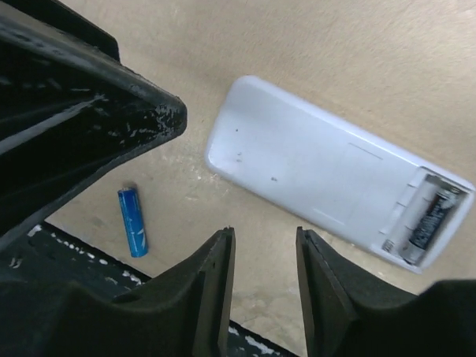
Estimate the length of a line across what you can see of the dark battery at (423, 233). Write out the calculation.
True size ≈ 4.4 cm
Edges: (406, 261), (453, 187)
Size in pixels = sqrt((453 - 406)^2 + (261 - 187)^2) = 88 px
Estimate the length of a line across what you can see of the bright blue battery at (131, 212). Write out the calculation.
True size ≈ 4.3 cm
Edges: (126, 187), (140, 256)
Size in pixels = sqrt((140 - 126)^2 + (256 - 187)^2) = 70 px
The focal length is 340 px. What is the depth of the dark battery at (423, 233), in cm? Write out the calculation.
Distance from the camera = focal length * true size / size in pixels = 340 * 4.4 / 88 = 17.0 cm
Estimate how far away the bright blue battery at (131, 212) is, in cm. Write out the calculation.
Distance from the camera = focal length * true size / size in pixels = 340 * 4.3 / 70 = 20.9 cm
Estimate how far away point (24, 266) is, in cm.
23.5
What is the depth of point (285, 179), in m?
0.174
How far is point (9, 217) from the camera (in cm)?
8.2
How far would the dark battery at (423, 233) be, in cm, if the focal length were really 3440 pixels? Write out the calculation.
Distance from the camera = focal length * true size / size in pixels = 3440 * 4.4 / 88 = 172.0 cm
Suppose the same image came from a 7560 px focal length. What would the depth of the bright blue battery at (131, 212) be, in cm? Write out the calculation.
Distance from the camera = focal length * true size / size in pixels = 7560 * 4.3 / 70 = 464.4 cm
